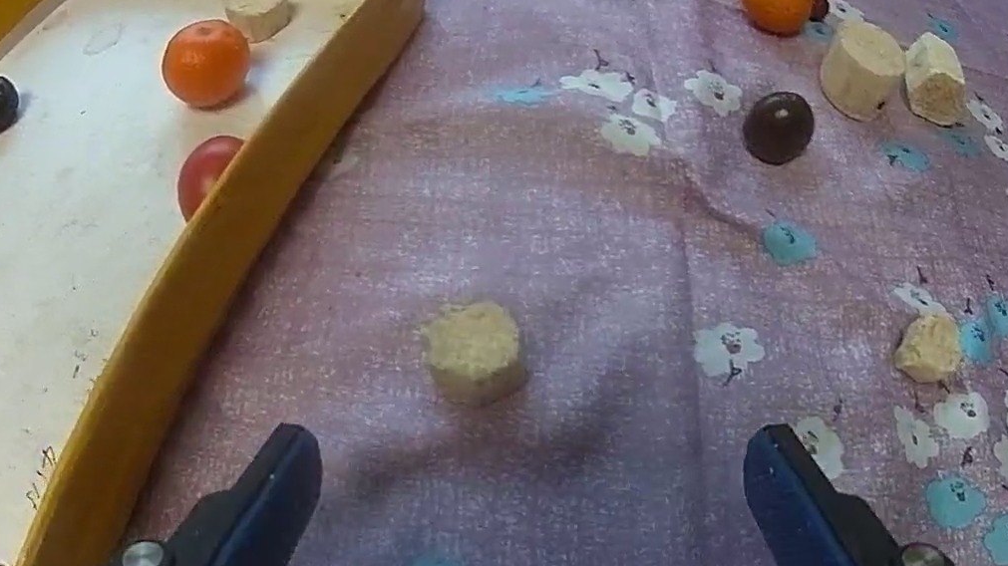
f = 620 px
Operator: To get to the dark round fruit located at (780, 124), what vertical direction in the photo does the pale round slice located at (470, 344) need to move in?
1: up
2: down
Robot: 1
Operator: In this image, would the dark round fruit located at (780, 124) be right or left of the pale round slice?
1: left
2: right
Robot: 2
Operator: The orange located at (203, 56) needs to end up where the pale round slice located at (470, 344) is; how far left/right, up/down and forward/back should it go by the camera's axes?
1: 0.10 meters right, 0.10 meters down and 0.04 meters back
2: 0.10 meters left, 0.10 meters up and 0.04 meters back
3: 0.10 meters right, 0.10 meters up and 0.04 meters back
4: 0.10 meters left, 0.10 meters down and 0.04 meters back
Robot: 1
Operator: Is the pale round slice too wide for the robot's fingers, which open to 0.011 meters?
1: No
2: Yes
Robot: 2
